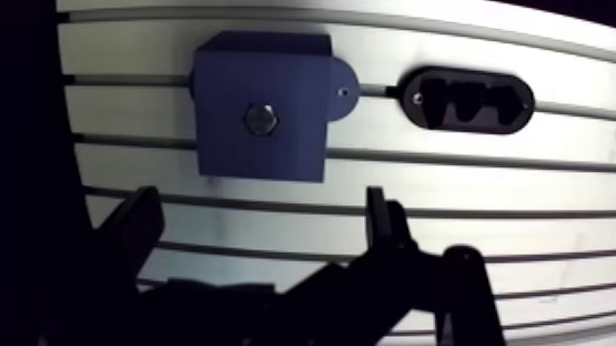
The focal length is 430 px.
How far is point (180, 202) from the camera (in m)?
0.334
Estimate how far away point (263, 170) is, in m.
0.243
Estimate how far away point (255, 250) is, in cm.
35.3
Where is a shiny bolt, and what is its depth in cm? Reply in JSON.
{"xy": [260, 118], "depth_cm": 22.9}
